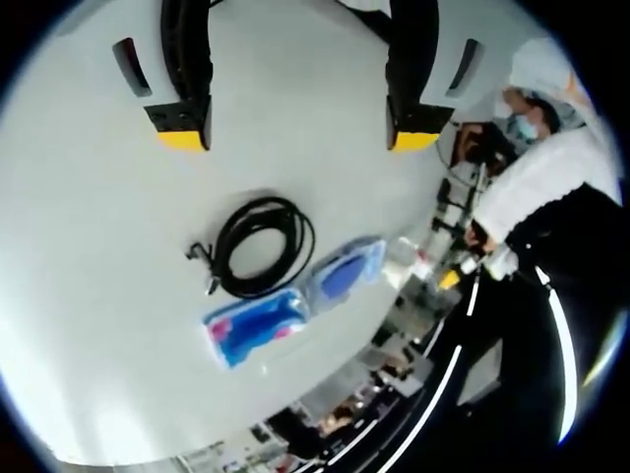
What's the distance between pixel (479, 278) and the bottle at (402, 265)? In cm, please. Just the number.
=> 521.1
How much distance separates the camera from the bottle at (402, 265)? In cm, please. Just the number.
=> 38.8
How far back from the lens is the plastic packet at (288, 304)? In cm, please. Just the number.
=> 27.6
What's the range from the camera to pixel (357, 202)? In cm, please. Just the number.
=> 28.9
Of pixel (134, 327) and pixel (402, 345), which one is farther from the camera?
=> pixel (402, 345)
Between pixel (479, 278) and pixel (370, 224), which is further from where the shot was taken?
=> pixel (479, 278)
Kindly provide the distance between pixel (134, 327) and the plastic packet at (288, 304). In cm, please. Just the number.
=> 19.9
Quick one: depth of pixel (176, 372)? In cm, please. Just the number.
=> 20.5
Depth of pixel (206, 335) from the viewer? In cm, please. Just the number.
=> 21.3
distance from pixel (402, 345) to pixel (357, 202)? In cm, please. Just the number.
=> 336.4
